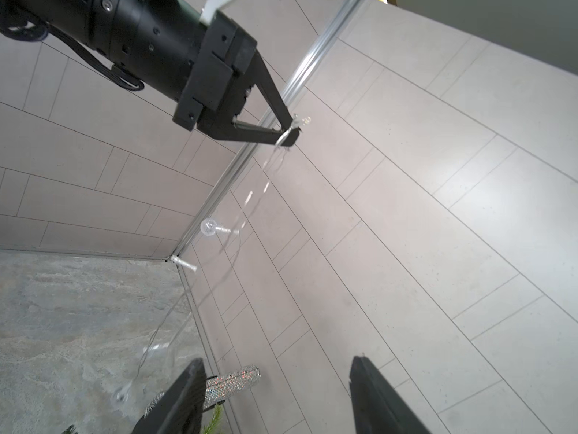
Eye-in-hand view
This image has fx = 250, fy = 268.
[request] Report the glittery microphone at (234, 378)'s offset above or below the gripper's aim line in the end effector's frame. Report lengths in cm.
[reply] It's 35.9 cm down.
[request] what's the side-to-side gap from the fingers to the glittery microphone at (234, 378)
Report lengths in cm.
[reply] Maybe 8.6 cm to the left.
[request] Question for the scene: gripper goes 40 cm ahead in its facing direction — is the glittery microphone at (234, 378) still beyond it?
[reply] No
